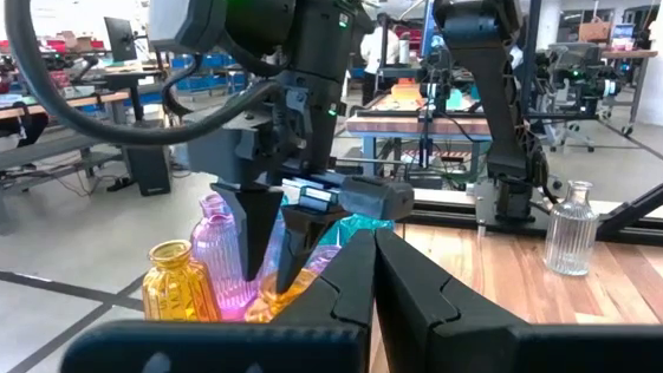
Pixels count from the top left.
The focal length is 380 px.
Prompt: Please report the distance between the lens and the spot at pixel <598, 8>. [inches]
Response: approx. 170.8 inches

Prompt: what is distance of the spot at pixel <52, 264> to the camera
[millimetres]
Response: approx. 2365 millimetres

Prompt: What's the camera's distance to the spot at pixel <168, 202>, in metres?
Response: approx. 3.278 metres

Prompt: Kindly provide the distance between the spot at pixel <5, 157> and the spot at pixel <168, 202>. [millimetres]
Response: approx. 1156 millimetres

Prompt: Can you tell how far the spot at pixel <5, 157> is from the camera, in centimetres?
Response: approx. 284.3 centimetres

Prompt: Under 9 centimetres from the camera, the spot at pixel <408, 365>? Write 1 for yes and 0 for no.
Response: 1

